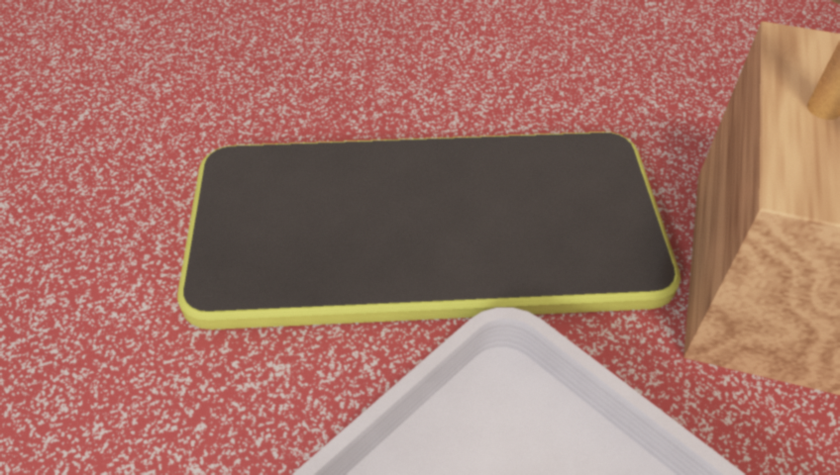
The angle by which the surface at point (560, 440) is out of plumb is 90°.
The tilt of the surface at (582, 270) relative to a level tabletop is 0°.
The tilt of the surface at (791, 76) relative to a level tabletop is 0°.
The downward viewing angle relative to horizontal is 50°.
